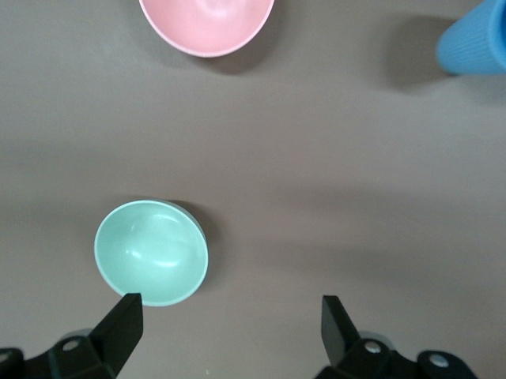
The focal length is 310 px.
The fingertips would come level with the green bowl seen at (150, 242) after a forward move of 24 centimeters.
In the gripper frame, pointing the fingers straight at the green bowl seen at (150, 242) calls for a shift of 13 centimeters left and 4 centimeters down.
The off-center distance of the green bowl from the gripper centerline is 13 centimeters left.
